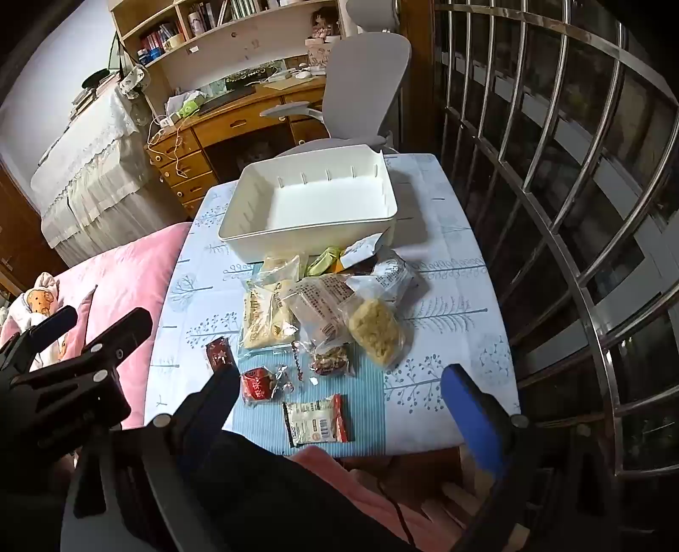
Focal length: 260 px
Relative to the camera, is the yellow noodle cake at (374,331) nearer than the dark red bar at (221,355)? yes
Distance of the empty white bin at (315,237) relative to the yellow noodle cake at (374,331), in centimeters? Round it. 19 cm
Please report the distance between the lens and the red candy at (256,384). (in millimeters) 342 mm
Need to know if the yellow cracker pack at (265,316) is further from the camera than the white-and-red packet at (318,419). yes
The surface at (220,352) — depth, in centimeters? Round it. 40 cm
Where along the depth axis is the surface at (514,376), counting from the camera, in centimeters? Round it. 32 cm
